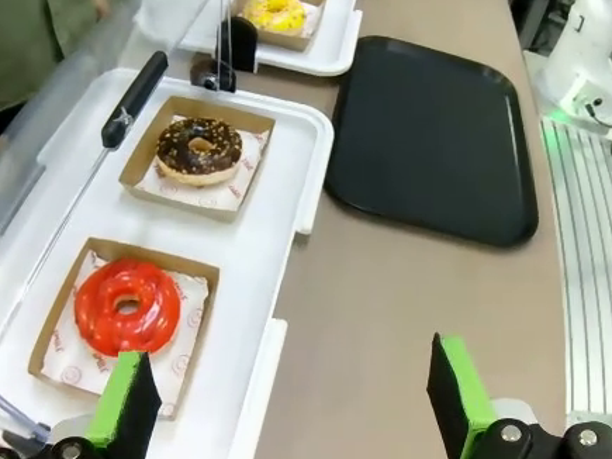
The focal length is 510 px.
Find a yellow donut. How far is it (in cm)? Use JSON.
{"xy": [273, 11], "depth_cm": 72.5}
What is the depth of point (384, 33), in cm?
76.9
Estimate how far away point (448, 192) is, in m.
0.570
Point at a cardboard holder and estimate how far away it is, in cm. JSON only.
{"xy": [251, 123], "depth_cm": 58.3}
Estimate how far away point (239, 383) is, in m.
0.415
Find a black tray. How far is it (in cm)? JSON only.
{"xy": [429, 152], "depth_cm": 60.7}
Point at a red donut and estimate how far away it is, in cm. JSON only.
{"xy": [114, 328], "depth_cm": 40.2}
